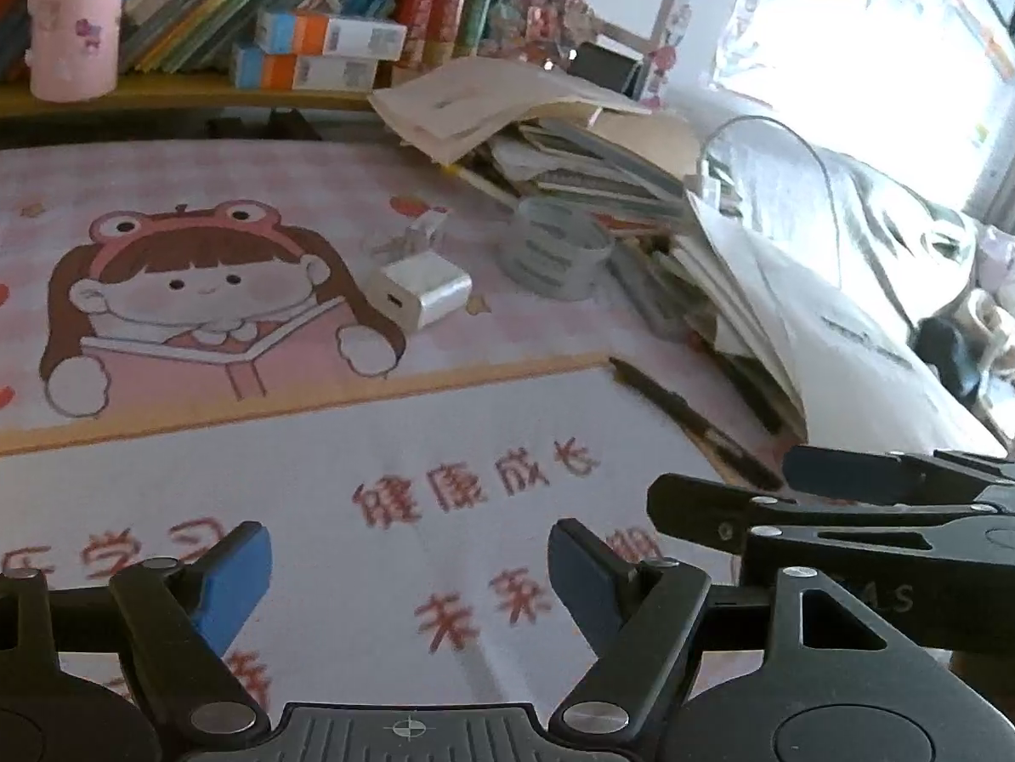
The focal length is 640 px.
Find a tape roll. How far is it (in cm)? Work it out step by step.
Position in the image: (558, 250)
Edges: (509, 226), (599, 271)
Size in pixels = sqrt((599 - 509)^2 + (271 - 226)^2) = 101 px
True size: about 7.4 cm
Distance from the camera = focal length * true size / size in pixels = 640 * 7.4 / 101 = 46.9 cm
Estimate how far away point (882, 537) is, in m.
0.107
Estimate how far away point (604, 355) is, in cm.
41.6
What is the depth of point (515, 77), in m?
0.560
